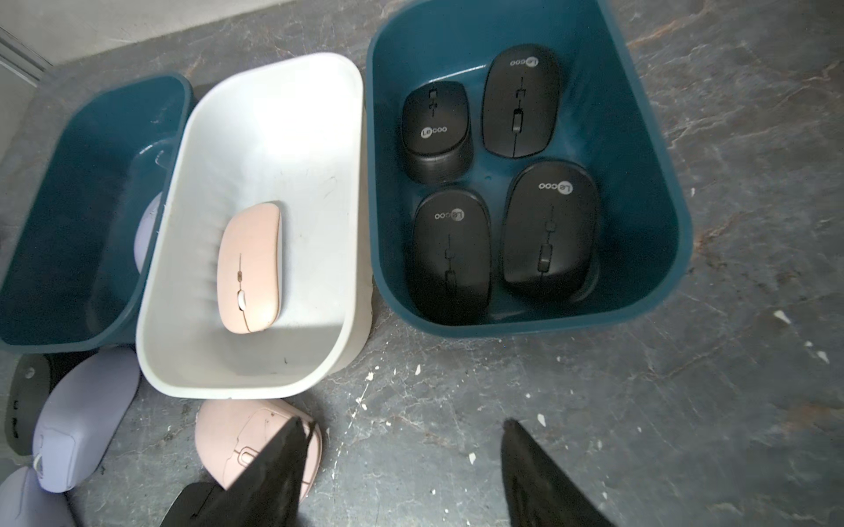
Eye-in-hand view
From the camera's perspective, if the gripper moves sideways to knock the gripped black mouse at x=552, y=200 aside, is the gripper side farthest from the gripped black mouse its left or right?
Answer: Left
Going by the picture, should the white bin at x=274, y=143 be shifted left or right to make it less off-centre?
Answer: Right
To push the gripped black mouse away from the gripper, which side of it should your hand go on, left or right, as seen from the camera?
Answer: Left
